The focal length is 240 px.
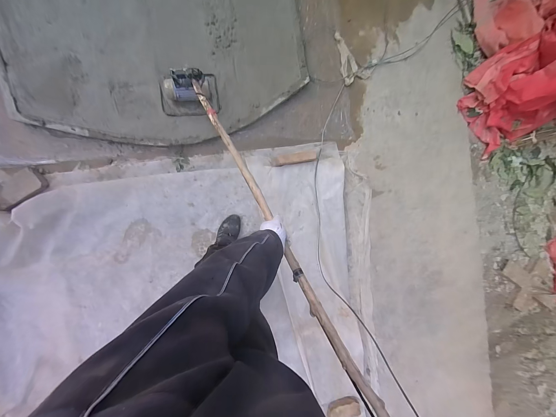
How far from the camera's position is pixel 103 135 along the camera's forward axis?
1108 millimetres

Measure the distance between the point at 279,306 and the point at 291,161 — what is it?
0.784 metres

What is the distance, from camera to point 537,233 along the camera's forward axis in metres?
1.536

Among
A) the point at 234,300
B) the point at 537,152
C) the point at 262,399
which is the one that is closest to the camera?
the point at 262,399

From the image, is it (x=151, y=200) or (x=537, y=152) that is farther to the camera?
(x=537, y=152)

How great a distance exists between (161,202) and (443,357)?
1.950 meters

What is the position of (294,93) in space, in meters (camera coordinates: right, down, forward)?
(0.087, -0.600, 1.237)

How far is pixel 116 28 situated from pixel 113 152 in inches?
20.83

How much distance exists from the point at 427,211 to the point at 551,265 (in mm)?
925

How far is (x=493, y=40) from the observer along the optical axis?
48.81 inches

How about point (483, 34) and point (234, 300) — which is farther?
point (483, 34)

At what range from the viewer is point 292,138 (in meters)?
1.320

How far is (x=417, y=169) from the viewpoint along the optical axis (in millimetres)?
1436

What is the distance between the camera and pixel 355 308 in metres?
1.417

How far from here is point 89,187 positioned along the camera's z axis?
111.8 centimetres

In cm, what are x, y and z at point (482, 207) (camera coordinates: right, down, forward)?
(128.2, -0.9, 148.5)

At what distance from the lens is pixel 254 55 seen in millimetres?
1142

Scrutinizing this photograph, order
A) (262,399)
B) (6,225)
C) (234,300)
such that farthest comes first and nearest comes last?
1. (6,225)
2. (234,300)
3. (262,399)

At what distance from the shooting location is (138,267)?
1.216 metres

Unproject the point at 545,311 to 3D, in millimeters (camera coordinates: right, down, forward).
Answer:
(1758, 678, 1557)

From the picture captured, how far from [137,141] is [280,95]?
742 mm

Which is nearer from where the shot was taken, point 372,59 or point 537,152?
point 372,59

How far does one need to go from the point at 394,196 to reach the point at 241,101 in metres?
1.039
